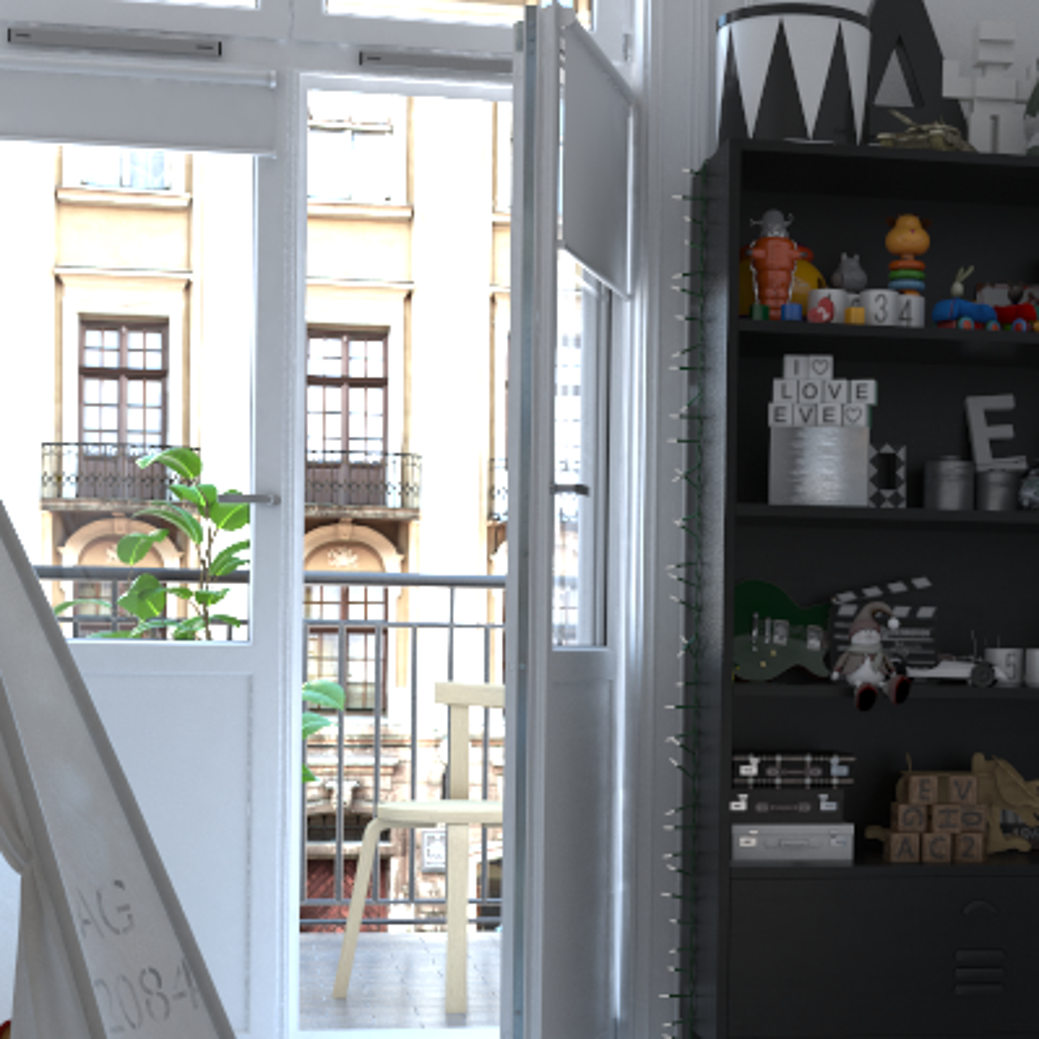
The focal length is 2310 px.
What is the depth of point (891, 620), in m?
4.139
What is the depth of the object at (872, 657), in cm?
388.5
